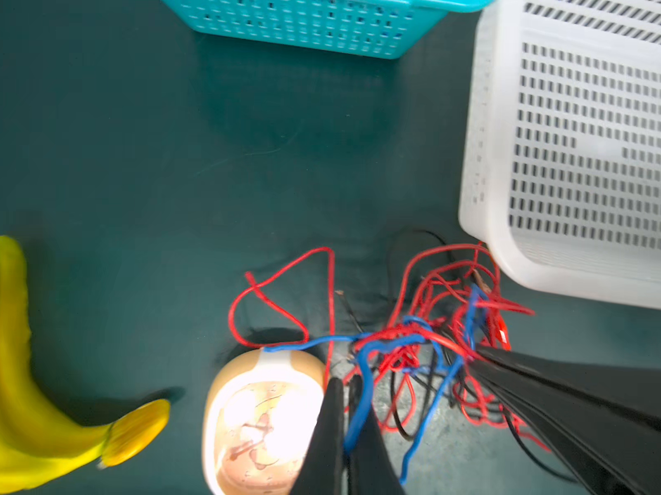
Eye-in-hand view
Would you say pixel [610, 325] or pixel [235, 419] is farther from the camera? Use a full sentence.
Depth comparison of pixel [610, 325] and pixel [235, 419]: the farther is pixel [610, 325].
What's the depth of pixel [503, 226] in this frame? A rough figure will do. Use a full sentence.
From the lens, pixel [503, 226] is about 15 centimetres away.
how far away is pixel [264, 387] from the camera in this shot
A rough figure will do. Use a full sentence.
In camera coordinates, pixel [264, 387] has a depth of 21 centimetres.
